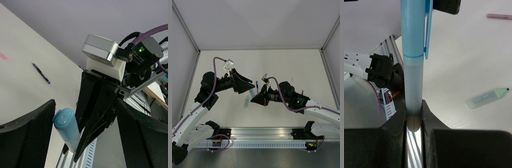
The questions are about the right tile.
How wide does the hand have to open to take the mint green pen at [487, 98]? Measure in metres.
0.027 metres.
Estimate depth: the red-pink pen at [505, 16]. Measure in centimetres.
40.1 centimetres.
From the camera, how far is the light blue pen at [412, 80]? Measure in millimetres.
98 millimetres.
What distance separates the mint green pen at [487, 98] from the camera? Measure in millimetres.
335 millimetres.
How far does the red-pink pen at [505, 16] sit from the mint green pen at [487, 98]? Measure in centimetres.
25.9 centimetres.
